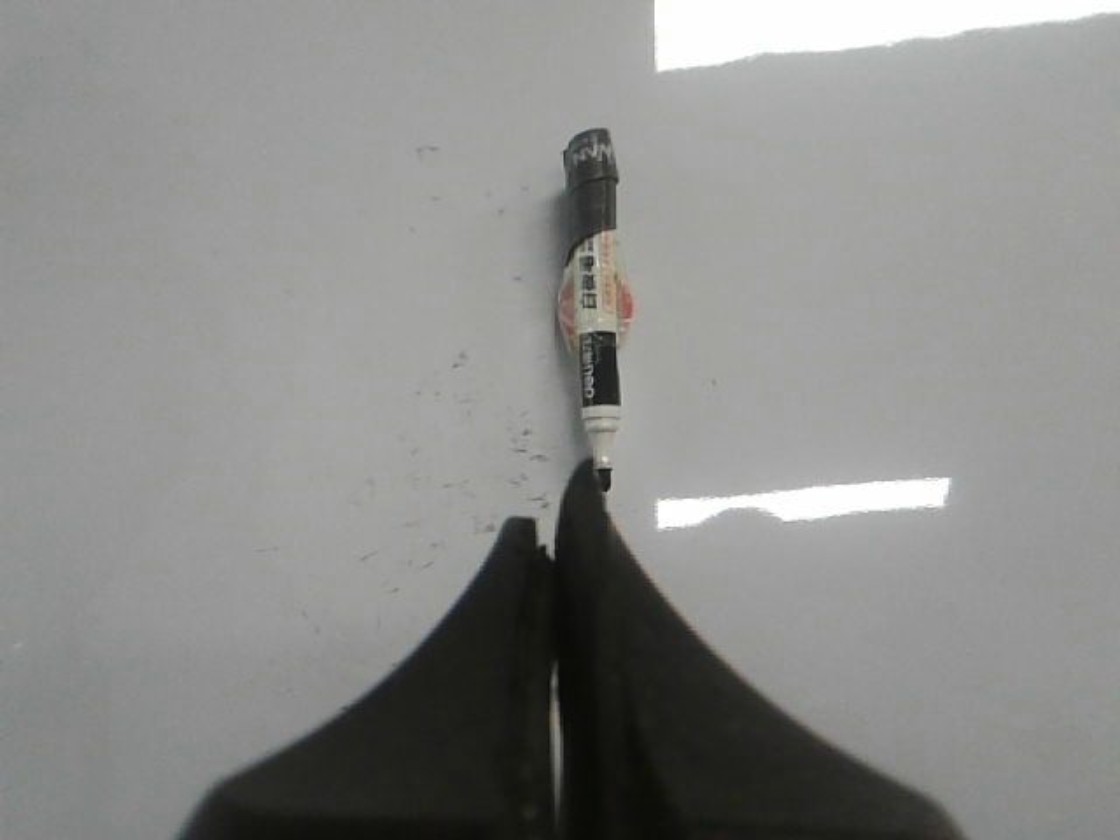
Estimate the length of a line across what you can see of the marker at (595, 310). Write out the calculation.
Real size ≈ 13.1 cm
Edge pixels: (595, 128), (595, 469)
Size in pixels = 469 − 128 = 341 px
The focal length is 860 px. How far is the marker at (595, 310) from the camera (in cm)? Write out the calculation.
Depth = focal length × real size / size in pixels = 860 × 13.1 / 341 = 33.0 cm
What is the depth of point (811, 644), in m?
0.318
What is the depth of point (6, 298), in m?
0.357
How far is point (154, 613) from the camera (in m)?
0.329
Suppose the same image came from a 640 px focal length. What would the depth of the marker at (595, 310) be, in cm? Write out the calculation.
Depth = focal length × real size / size in pixels = 640 × 13.1 / 341 = 24.6 cm
